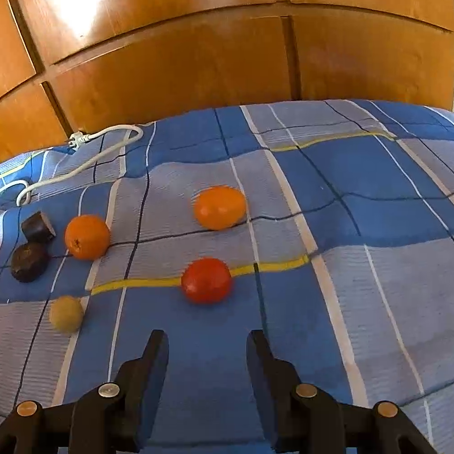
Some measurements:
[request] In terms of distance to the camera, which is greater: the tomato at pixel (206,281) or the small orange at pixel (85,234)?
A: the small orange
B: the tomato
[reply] A
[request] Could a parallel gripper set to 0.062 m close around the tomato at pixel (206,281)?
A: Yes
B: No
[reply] A
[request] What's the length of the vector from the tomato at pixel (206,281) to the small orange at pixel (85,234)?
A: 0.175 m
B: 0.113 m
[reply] B
